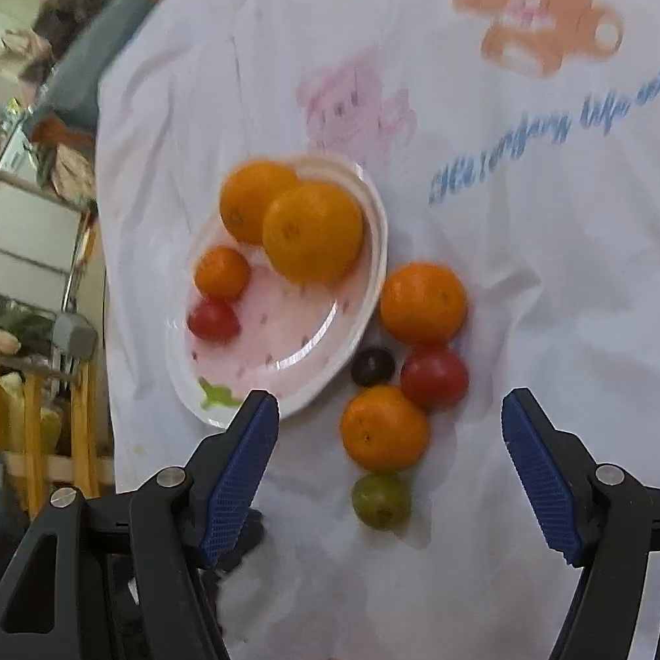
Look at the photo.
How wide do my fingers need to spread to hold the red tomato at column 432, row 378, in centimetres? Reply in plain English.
A gripper closing on the red tomato at column 432, row 378 needs an opening of about 3.3 cm.
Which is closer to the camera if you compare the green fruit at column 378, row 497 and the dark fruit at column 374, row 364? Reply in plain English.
When the green fruit at column 378, row 497 and the dark fruit at column 374, row 364 are compared by distance to the camera, the closer is the green fruit.
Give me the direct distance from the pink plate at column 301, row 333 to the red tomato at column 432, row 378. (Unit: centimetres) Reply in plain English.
The 3D distance between the pink plate at column 301, row 333 and the red tomato at column 432, row 378 comes to 10.6 cm.
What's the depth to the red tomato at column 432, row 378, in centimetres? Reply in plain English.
In this image, the depth of the red tomato at column 432, row 378 is roughly 18.1 cm.
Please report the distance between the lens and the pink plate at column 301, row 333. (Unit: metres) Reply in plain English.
The pink plate at column 301, row 333 appears at a camera distance of 0.254 m.
